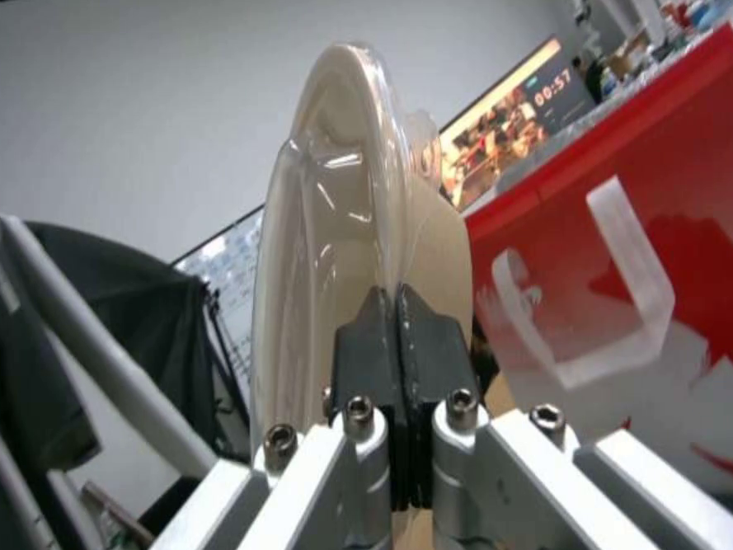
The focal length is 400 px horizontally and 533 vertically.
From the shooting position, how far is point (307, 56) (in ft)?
11.046

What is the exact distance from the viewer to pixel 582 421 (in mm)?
437

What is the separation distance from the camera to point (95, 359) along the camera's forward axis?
0.944 metres

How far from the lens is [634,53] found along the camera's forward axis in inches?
104.62

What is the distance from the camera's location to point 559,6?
5772 mm

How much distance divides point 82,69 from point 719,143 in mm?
3157

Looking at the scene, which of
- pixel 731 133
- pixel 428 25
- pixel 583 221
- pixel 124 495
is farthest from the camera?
pixel 428 25

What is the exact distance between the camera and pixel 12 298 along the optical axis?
1.448 ft

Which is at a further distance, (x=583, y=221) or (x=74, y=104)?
(x=74, y=104)

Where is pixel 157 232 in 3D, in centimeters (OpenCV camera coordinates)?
(-129.9, -19.8, 243.9)

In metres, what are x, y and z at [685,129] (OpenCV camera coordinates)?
(0.219, -0.075, 0.279)

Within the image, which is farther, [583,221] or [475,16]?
[475,16]

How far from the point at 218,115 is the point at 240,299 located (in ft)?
3.573

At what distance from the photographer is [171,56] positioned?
280.3cm

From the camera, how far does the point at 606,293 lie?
0.351 metres

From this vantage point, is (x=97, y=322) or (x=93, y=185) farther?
(x=93, y=185)

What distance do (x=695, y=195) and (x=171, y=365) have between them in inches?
44.27

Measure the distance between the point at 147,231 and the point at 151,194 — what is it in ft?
0.651

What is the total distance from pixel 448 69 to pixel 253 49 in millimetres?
2132

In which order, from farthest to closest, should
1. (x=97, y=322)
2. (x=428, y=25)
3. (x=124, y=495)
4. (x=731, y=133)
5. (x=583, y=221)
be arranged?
1. (x=428, y=25)
2. (x=124, y=495)
3. (x=97, y=322)
4. (x=583, y=221)
5. (x=731, y=133)

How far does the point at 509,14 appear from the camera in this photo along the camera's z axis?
5123mm

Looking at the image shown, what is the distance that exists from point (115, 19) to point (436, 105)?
2760 mm

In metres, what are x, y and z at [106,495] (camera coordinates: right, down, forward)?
(-1.381, 0.878, 2.061)
